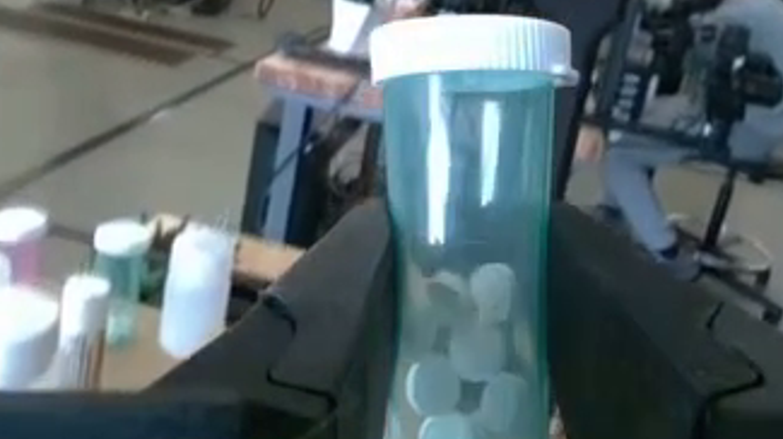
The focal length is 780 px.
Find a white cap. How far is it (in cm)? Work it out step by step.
Location: (446, 42)
Edge pixels: (372, 47), (569, 49)
Span in pixels = √((569 - 372)² + (49 - 47)²) = 197 px
Physical span ≈ 2.5 cm
Depth = focal length · physical span / span in pixels = 780 · 2.5 / 197 = 9.9 cm
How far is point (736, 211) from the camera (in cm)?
359.8
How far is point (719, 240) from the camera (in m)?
3.16
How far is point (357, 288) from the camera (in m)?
0.08
